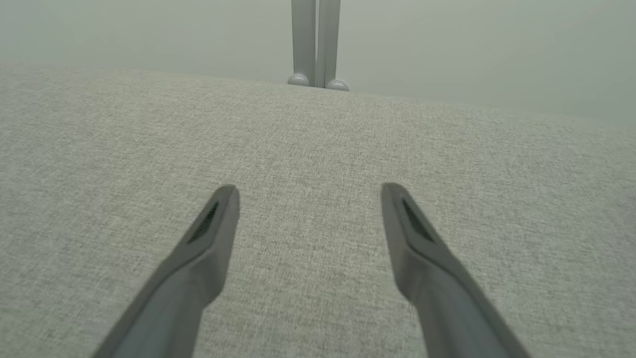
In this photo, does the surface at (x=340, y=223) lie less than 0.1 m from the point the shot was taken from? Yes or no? no
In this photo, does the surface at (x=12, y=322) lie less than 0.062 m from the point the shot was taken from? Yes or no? no
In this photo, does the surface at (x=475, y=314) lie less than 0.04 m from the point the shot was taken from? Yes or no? no
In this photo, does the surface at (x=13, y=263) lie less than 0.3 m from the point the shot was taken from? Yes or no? yes
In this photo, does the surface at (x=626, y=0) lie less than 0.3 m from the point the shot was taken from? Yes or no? no
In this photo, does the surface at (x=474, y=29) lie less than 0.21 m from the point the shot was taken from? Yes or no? no
